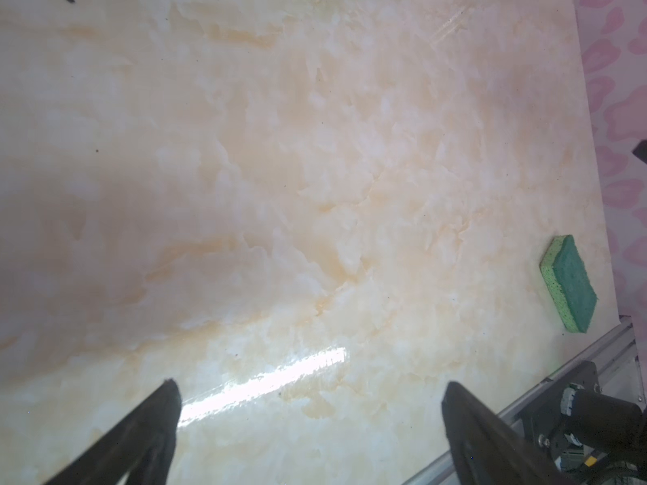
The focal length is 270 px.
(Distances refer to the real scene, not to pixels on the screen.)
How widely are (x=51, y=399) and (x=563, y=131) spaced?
681mm

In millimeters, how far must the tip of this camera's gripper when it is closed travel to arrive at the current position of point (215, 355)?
104

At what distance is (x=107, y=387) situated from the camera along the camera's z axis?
14.4 cm

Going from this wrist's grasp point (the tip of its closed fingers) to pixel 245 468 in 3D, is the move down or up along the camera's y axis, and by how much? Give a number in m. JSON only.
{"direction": "down", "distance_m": 0.090}

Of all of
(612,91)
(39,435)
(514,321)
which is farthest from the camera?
(612,91)

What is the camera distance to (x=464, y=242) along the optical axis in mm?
313

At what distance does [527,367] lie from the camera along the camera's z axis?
35.8 centimetres

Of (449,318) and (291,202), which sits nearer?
(291,202)

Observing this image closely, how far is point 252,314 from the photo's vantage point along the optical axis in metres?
0.187

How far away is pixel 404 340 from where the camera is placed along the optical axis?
257mm

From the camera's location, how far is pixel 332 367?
8.53 inches

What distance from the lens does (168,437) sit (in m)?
0.084

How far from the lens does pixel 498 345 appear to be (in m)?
0.330

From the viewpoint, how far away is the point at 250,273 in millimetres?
189

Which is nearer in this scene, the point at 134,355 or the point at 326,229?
the point at 134,355

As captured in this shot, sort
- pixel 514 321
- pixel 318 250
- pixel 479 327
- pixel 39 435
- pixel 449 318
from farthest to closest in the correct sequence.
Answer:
1. pixel 514 321
2. pixel 479 327
3. pixel 449 318
4. pixel 318 250
5. pixel 39 435

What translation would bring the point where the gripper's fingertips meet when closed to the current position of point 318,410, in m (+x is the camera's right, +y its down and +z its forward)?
(0.000, 0.070, 0.112)

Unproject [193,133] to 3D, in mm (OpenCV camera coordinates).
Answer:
(-87, -68, 175)

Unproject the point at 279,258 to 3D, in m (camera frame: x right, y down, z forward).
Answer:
(-0.033, 0.011, 0.200)

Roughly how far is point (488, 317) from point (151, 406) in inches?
13.69

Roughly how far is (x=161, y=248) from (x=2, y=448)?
0.365ft

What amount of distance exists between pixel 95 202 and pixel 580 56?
78.1 centimetres

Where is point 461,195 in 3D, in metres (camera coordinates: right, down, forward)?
(0.157, -0.051, 0.317)

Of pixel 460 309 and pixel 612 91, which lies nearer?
pixel 460 309

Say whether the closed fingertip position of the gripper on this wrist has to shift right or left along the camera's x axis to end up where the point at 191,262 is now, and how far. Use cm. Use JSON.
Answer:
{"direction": "left", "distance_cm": 8.1}

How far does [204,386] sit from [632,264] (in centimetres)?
76.3

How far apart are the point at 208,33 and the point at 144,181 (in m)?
0.109
